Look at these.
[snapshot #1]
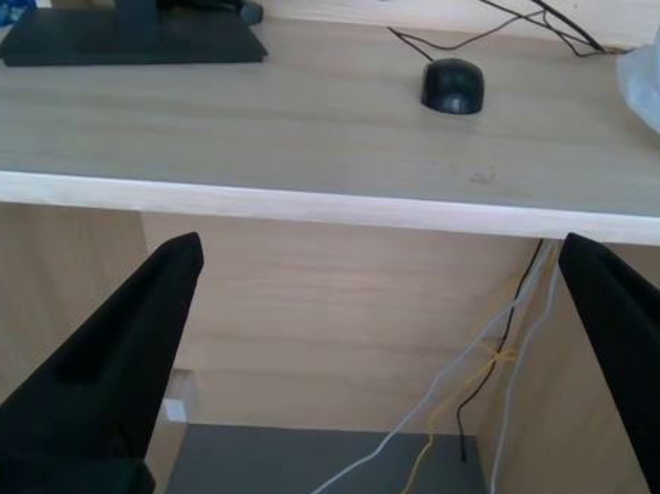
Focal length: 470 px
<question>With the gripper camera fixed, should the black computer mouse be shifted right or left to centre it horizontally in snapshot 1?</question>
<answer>Left</answer>
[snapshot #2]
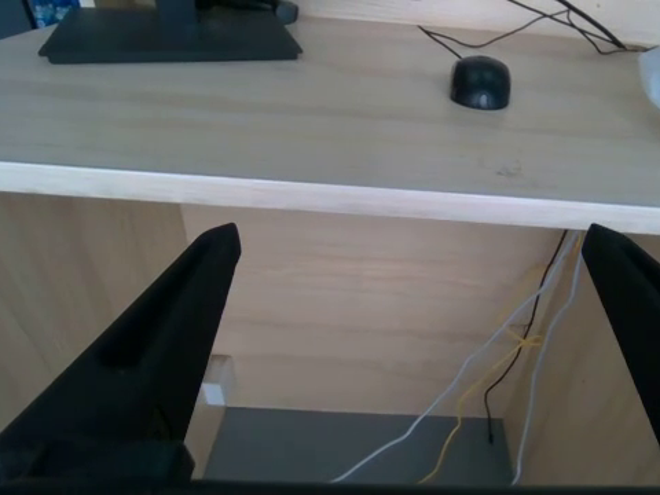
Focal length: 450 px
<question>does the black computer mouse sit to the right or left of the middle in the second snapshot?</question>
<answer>Right</answer>
